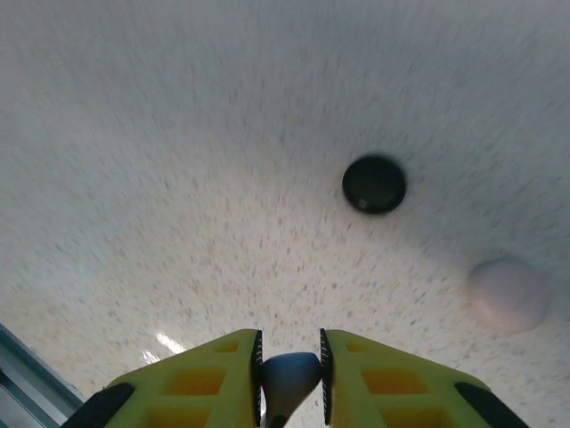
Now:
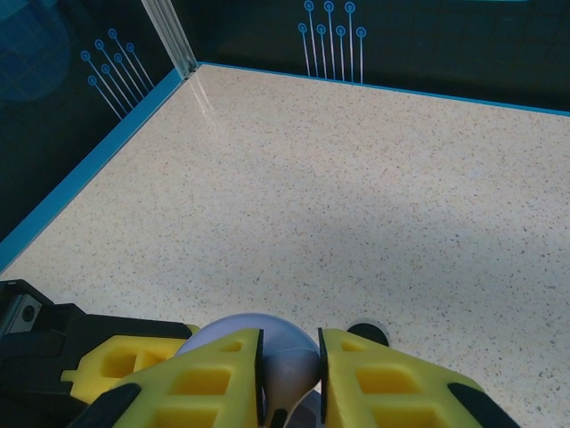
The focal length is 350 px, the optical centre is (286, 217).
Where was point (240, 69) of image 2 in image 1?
out of view
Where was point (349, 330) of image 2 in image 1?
[355, 162]
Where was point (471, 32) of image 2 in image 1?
out of view
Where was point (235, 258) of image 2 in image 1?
[206, 66]
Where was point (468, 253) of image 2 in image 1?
[545, 61]
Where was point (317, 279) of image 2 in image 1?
[316, 96]
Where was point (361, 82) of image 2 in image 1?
out of view
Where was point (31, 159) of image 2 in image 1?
out of view
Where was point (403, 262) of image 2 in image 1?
[442, 74]
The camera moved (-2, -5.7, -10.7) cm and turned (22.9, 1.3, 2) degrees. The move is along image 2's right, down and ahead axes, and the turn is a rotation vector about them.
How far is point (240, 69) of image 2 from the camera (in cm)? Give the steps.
Match in image 1: out of view, so can't triangulate
Depth ≈ 75.1 cm
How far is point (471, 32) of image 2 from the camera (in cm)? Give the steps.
Match in image 1: out of view, so can't triangulate
Depth ≈ 50.4 cm
